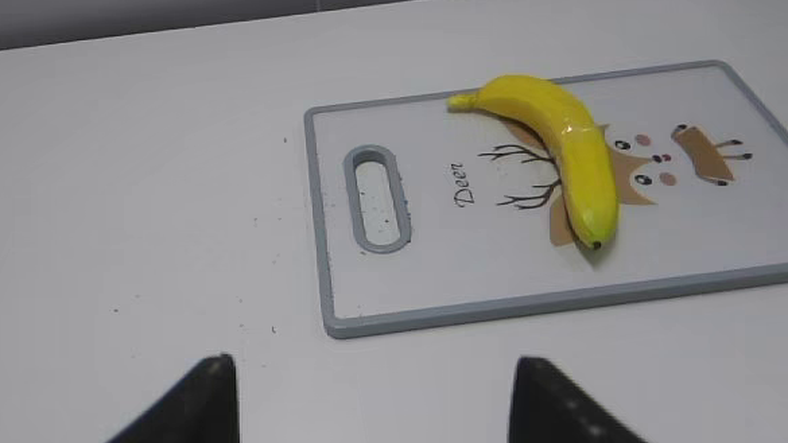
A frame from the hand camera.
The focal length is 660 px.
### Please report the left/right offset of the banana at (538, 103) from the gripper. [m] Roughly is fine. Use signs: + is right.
+0.13

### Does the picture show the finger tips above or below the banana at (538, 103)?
below

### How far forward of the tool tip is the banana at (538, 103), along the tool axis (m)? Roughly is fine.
0.41

